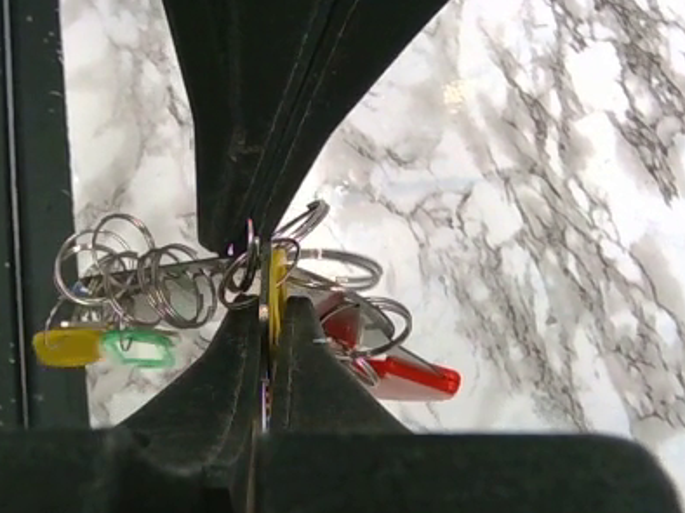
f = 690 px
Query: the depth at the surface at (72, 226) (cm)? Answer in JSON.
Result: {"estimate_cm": 40.3}
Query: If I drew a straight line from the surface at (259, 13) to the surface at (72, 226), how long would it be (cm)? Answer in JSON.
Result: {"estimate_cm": 33.8}
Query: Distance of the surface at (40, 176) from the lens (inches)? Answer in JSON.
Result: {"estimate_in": 16.1}
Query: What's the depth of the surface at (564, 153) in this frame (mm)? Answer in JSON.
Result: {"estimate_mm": 456}
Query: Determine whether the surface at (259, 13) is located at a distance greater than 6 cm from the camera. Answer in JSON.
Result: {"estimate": true}
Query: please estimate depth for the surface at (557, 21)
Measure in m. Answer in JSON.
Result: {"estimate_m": 0.486}
